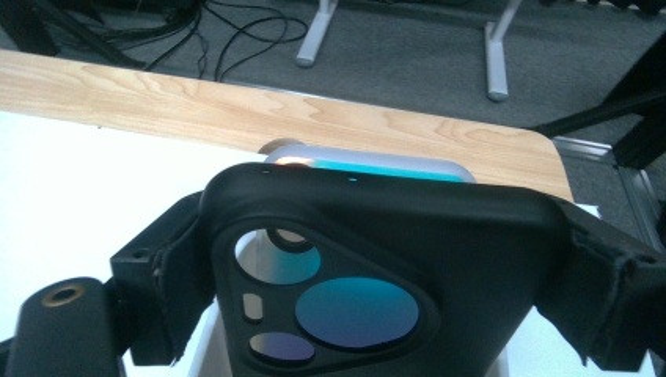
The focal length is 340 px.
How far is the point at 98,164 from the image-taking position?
0.261m

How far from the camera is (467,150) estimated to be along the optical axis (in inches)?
12.31

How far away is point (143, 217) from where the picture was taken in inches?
9.35

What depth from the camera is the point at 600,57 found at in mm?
1511

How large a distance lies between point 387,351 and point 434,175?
0.182ft

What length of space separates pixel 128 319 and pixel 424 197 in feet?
0.210

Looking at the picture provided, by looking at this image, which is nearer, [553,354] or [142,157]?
[553,354]

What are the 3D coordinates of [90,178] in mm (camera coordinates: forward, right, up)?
(253, -181, 7)

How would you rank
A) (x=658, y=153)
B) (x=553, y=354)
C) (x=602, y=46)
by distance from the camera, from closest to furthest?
(x=553, y=354) → (x=658, y=153) → (x=602, y=46)

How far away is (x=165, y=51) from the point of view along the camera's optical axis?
1356 millimetres

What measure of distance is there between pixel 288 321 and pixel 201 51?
1.500 meters

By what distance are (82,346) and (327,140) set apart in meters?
0.271

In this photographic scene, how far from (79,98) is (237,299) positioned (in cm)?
34.7

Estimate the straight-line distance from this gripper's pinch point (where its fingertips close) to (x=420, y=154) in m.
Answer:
0.207

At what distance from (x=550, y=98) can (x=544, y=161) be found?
1.272 m

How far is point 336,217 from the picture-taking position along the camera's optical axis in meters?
0.070

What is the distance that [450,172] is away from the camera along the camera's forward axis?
11.0 cm

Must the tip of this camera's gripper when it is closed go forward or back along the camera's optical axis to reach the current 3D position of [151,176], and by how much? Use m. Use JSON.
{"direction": "forward", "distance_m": 0.145}

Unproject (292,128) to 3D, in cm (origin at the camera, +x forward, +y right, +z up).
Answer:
(31.8, -3.7, 5.6)

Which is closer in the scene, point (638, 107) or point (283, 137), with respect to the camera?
point (283, 137)

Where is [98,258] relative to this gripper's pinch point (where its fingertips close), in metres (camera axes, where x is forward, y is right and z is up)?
(0.107, -0.160, -0.039)

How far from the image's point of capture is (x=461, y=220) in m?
0.069

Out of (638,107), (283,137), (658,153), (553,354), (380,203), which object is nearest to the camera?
(380,203)

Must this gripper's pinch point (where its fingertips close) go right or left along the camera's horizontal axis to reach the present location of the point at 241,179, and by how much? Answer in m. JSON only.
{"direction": "left", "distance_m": 0.028}

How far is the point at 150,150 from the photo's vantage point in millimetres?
272

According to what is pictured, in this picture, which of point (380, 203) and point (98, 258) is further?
point (98, 258)

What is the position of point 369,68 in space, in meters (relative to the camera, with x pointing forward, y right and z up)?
(1.382, 0.153, 0.484)
